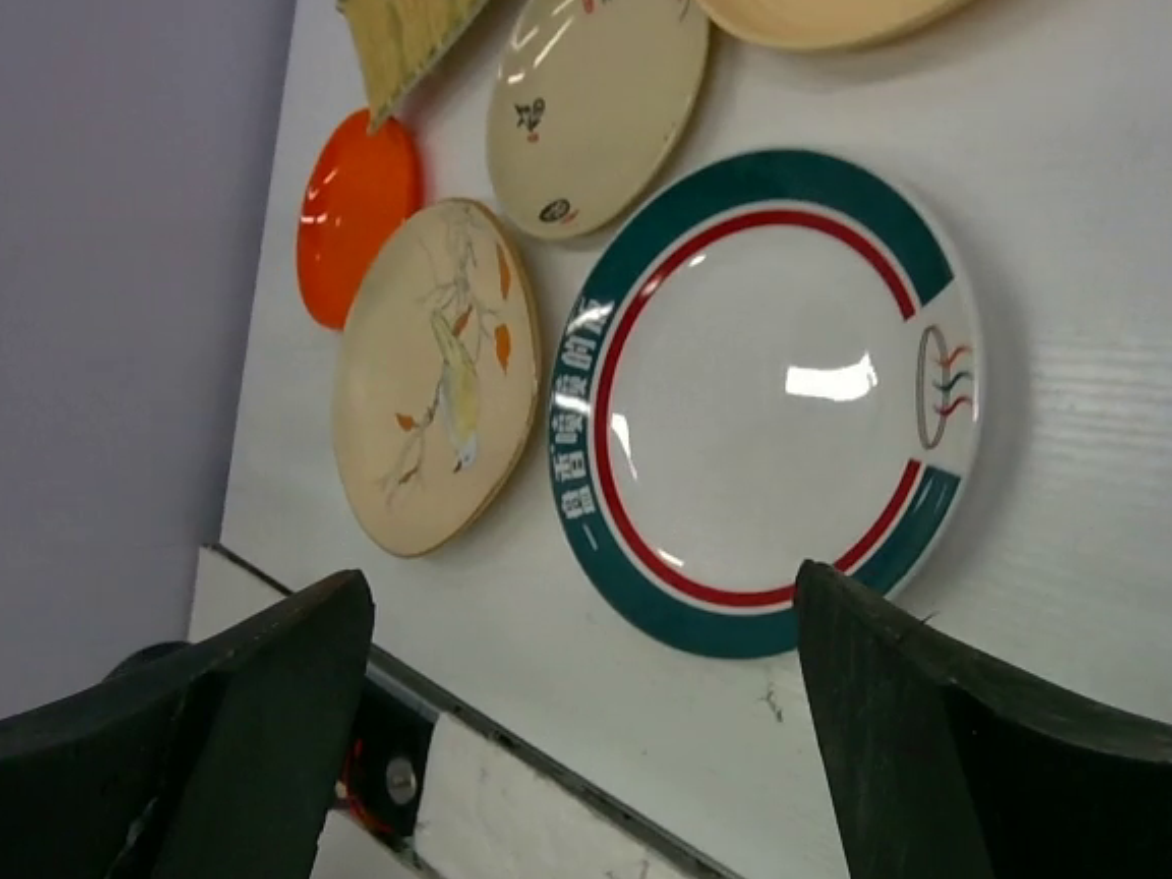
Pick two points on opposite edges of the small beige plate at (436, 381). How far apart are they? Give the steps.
Real size ≈ 19.4 cm
Edge pixels: (436, 204), (436, 546)
Apparent size = 546 - 204 = 342 px
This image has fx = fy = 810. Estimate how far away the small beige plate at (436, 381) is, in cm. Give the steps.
Depth = focal length · real size / apparent size = 810 · 19.4 / 342 = 45.9 cm
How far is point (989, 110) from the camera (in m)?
0.267
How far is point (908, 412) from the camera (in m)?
0.279
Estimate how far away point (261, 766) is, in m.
0.105
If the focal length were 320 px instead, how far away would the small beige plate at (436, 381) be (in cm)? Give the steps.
Depth = focal length · real size / apparent size = 320 · 19.4 / 342 = 18.2 cm
